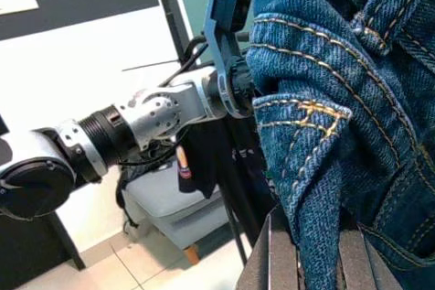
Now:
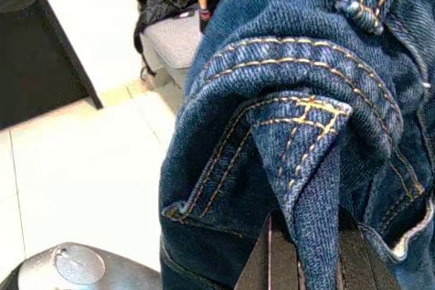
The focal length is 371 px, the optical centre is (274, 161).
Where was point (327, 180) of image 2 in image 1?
moved
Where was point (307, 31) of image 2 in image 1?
moved
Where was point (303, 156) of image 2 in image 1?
moved
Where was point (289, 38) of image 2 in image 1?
moved
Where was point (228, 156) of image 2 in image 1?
moved
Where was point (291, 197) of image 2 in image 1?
moved
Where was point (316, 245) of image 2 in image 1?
moved
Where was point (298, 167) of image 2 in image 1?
moved
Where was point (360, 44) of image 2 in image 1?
moved
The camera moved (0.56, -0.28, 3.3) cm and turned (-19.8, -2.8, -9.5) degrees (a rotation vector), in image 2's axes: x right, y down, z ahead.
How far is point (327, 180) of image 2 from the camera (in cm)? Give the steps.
Same point in image 1: it moved, so can't triangulate
Depth by eye ≈ 7.7 cm
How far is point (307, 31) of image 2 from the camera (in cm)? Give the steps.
Same point in image 1: it moved, so can't triangulate
Depth by eye ≈ 8.4 cm
